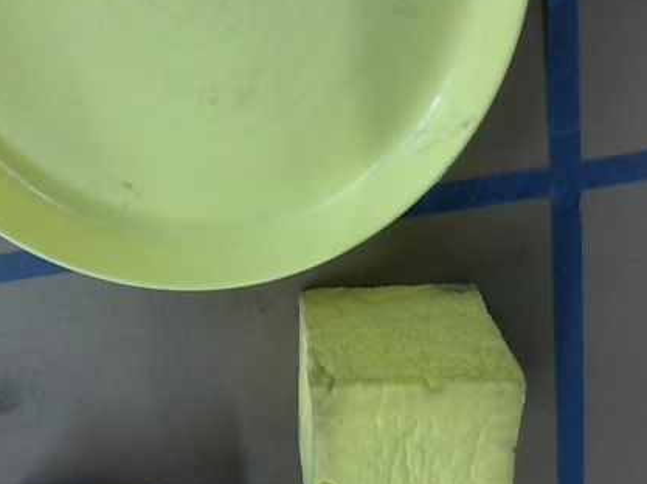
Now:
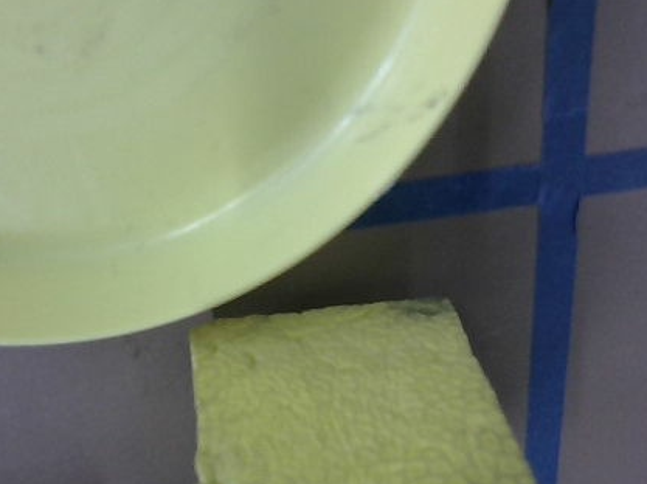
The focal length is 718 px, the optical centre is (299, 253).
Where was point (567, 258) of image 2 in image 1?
[573, 237]
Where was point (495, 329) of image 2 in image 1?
[523, 292]
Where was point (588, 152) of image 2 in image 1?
[584, 158]
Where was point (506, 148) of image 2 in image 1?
[523, 157]
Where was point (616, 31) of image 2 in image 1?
[597, 74]
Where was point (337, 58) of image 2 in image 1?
[404, 98]
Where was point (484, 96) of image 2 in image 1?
[506, 121]
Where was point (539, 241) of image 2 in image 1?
[551, 224]
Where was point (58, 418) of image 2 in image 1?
[205, 359]
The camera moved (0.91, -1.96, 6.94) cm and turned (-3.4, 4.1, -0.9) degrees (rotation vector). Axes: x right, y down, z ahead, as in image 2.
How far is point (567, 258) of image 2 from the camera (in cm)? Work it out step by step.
In image 1: (573, 237)
Lens distortion: small
Without the rotation = (573, 237) rotated by (3.4, -4.1, 0.9) degrees = (517, 199)
Disparity in y = 199 - 258 = -59 px
Pixels from centre = 199 - 253 = -54 px
Depth = (focal length * move down - pixels from centre * move ahead) / disparity = (718 * (-1.96) - (-54) * 6.94) / (-59) = (-1407.28 - (-374.76)) / (-59) = -1032.52 / (-59) = 17.5 cm
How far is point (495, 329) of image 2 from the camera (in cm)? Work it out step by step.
In image 1: (523, 292)
Lens distortion: small
Without the rotation = (523, 292) rotated by (3.4, -4.1, 0.9) degrees = (467, 252)
Disparity in y = 252 - 329 = -77 px
Pixels from centre = 252 - 253 = -1 px
Depth = (focal length * move down - pixels from centre * move ahead) / disparity = (718 * (-1.96) - (-1) * 6.94) / (-77) = (-1407.28 - (-6.94)) / (-77) = -1400.34 / (-77) = 18.2 cm
